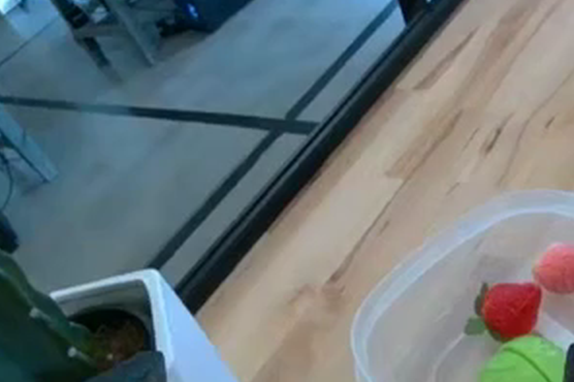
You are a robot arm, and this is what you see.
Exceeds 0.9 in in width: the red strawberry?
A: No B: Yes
B
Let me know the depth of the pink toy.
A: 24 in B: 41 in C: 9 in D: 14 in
D
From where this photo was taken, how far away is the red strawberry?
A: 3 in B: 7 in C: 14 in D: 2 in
C
